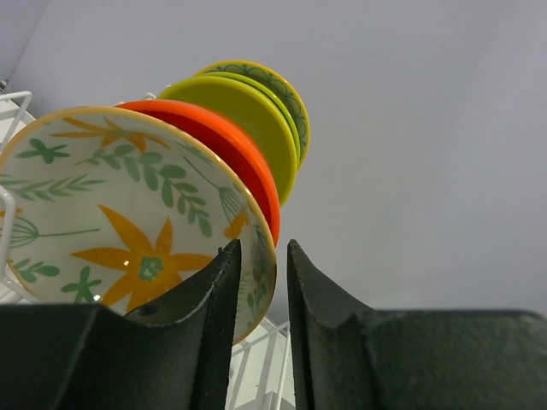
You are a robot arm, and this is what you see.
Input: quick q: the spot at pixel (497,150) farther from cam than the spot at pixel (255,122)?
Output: Yep
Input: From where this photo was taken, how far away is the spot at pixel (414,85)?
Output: 0.441 m
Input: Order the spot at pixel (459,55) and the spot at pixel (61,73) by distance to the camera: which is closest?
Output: The spot at pixel (459,55)
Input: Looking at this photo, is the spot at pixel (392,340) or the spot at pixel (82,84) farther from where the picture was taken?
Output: The spot at pixel (82,84)
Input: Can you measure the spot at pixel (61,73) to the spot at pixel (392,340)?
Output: 0.620 m
